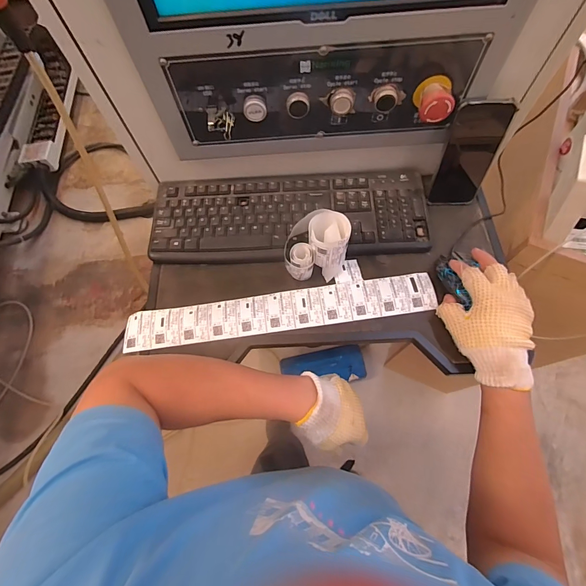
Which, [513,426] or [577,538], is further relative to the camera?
[577,538]

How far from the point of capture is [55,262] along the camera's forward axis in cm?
186.5

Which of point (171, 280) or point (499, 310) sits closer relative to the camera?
point (499, 310)

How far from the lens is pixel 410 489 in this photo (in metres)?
1.356

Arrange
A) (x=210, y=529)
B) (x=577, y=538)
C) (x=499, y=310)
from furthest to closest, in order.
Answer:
(x=577, y=538), (x=499, y=310), (x=210, y=529)

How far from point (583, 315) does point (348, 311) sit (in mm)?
477

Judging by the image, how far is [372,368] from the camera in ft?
5.062

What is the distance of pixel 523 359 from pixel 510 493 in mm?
157

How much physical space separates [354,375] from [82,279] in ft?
4.818

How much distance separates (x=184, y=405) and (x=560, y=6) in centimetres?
59.9

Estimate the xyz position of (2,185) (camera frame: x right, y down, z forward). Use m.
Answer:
(-1.601, -0.591, 1.867)

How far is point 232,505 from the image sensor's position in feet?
1.024

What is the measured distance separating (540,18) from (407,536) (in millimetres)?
548

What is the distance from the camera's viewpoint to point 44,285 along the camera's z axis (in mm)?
1736

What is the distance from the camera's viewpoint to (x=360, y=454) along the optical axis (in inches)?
55.96

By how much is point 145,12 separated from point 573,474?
74.33 inches

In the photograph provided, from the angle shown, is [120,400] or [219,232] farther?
[219,232]

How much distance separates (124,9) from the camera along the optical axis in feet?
1.096

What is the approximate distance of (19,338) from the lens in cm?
163.0

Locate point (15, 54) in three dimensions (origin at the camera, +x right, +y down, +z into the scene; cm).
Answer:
(-154.3, -132.6, 188.4)

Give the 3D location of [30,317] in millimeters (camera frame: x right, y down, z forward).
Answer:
(-1295, 122, 1672)

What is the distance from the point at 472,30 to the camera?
1.205ft

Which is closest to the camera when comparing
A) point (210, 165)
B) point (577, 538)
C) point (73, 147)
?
point (210, 165)
